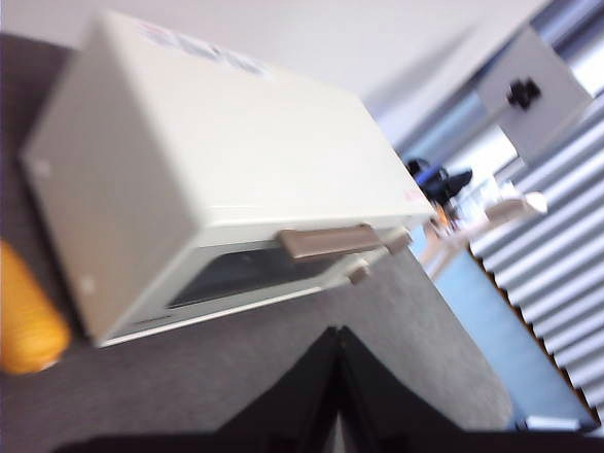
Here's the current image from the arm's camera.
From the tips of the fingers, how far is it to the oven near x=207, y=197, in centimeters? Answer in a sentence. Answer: The oven near x=207, y=197 lies roughly 21.9 centimeters from the fingertips.
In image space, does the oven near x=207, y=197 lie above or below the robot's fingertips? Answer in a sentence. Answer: In the picture, the oven near x=207, y=197 is above the robot's fingertips.
